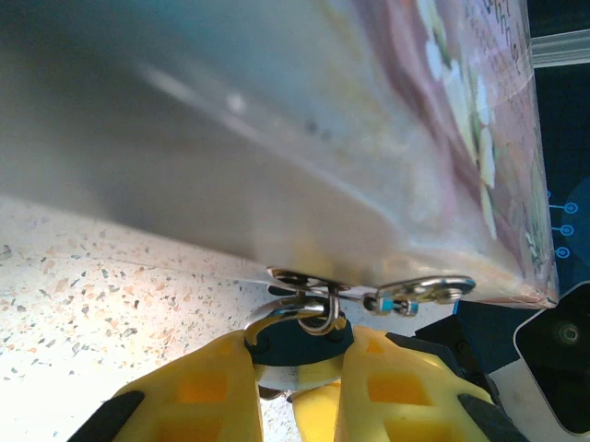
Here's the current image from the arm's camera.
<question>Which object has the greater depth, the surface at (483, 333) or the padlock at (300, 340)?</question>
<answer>The surface at (483, 333).</answer>
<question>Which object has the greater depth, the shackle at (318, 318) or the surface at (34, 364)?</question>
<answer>The surface at (34, 364).</answer>
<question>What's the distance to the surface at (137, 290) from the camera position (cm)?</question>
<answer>15.0 cm.</answer>
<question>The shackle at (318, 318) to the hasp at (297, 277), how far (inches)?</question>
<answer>0.4 in.</answer>
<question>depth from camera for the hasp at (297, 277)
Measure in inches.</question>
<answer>3.1 in.</answer>
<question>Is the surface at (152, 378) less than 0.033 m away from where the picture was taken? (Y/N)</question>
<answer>N.</answer>
